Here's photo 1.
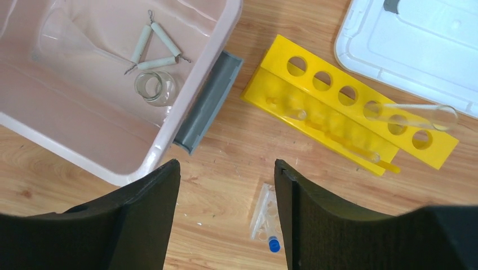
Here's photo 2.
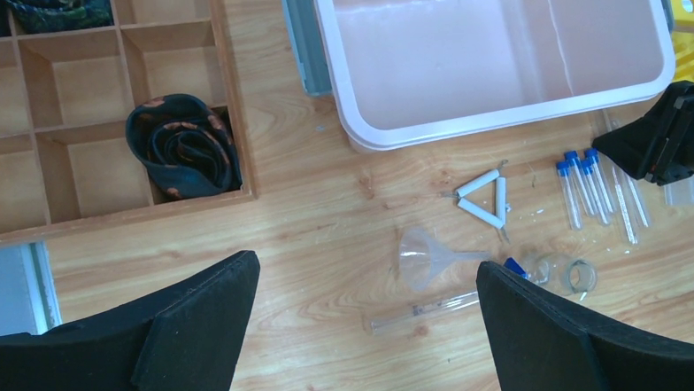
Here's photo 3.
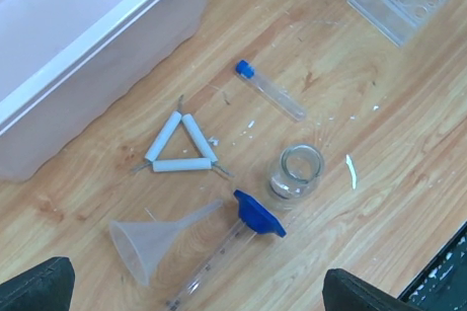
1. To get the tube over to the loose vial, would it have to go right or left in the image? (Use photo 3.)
right
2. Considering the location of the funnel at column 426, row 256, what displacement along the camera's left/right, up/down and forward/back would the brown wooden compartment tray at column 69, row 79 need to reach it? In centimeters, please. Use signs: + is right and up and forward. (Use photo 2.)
+36.4, -18.2, +4.8
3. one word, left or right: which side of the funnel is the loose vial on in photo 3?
right
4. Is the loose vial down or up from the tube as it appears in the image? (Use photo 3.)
up
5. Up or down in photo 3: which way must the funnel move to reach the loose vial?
up
